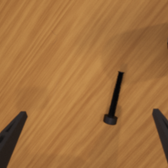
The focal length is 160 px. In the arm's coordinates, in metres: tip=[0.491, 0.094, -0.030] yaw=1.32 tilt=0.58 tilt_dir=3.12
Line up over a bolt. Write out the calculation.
Bolt: at (111, 116)
Where the gripper would land: (101, 100)
Gap right in the image ≈ 0.013 m
Gap up in the image ≈ -0.014 m
Image right, in the arm's axes = (cos(yaw), sin(yaw)) = (cos(1.32), sin(1.32)) = (0.248, 0.969)
Image up, in the arm's axes = (-sin(yaw), cos(yaw)) = (-0.969, 0.248)
Move = gap right × image right + gap up × image up = 0.013 × (0.248, 0.969) + (-0.014) × (-0.969, 0.248) = (0.017, 0.009) m
Target = tip + move = (0.491, 0.094) + (0.017, 0.009) = (0.508, 0.103) m
Length of the move = √(0.017² + 0.009²) = 0.019 m
Already lined up (within 0.02 m)? 0.019 < 0.02, so yes
